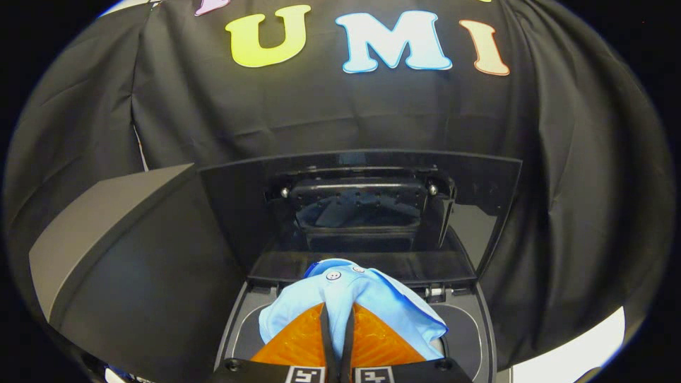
How far is the spot at pixel (451,101) from me, looking through this camera? Roughly is fine. Use a full sentence.
The spot at pixel (451,101) lies at roughly 64 cm from the camera.

The spot at pixel (243,193): less than 12 cm from camera?
No.

The spot at pixel (405,69) and the spot at pixel (340,326): distance? Roughly is fine. Use a full sentence.
Measured in 3D, the distance from the spot at pixel (405,69) to the spot at pixel (340,326) is 76 cm.

distance camera the spot at pixel (340,326)
Roughly is fine. Use a full sentence.
From where the picture was taken, the spot at pixel (340,326) is about 10 cm away.

What's the depth of the spot at pixel (405,69) in this frame? Roughly is fine. Use a full sentence.
Seen from the camera, the spot at pixel (405,69) lies at a depth of 61 cm.

What is the direct line distance between the spot at pixel (451,101) and the spot at pixel (405,198)? Roughly is fine. Use a full sentence.
The estimated distance from the spot at pixel (405,198) to the spot at pixel (451,101) is 63 cm.

Does the spot at pixel (486,283) lie beyond 40 cm of the camera?
Yes.

